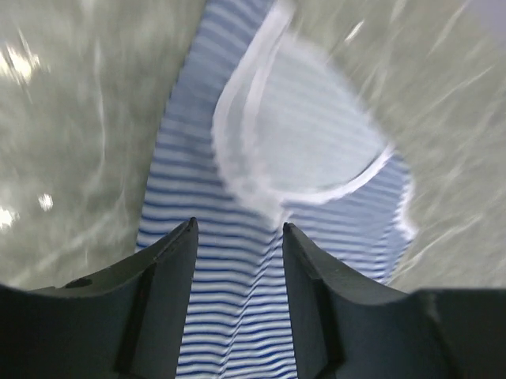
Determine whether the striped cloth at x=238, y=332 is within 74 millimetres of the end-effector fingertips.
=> no
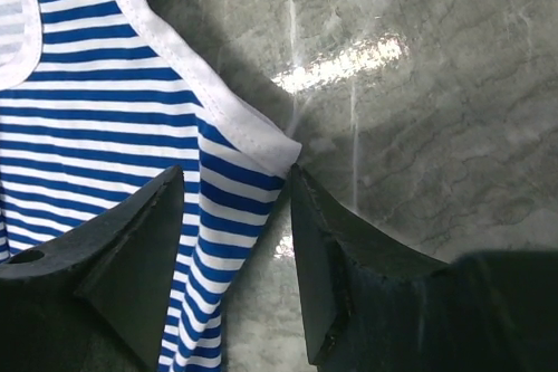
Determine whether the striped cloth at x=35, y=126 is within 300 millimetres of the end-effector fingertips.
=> yes
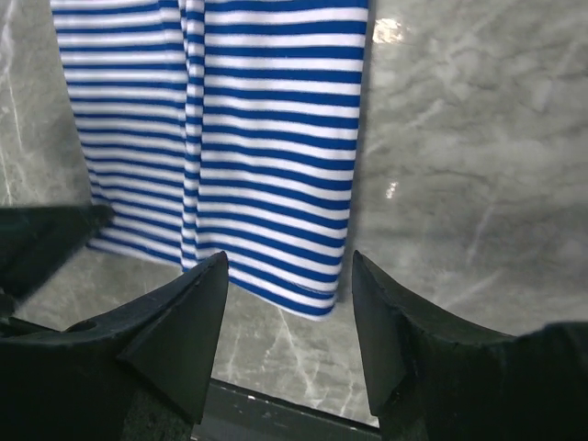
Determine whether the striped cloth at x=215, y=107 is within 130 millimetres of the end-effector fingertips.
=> yes
